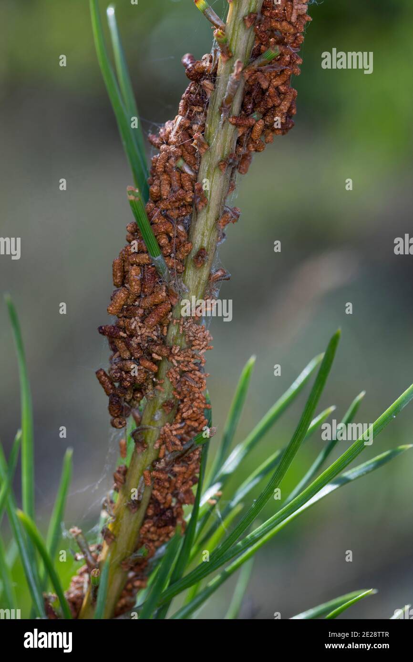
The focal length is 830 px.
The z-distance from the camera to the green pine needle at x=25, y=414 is 11.5 cm.
